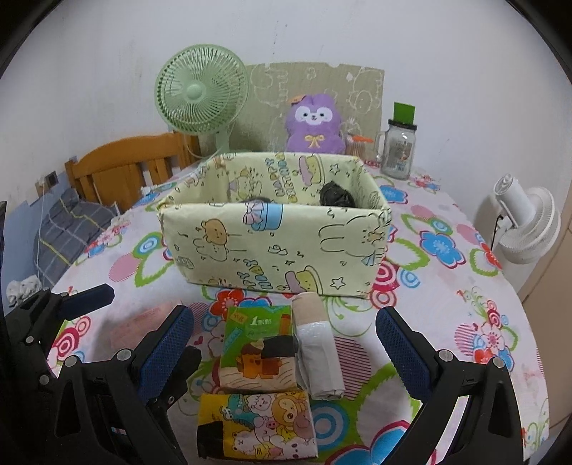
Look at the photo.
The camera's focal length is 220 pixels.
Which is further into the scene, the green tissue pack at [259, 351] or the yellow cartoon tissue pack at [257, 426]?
The green tissue pack

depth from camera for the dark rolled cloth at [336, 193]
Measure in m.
0.240 metres

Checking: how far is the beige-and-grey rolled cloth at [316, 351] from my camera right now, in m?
0.149 metres

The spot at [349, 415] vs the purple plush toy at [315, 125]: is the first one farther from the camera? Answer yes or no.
No

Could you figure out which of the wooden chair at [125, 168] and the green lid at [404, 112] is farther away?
The wooden chair

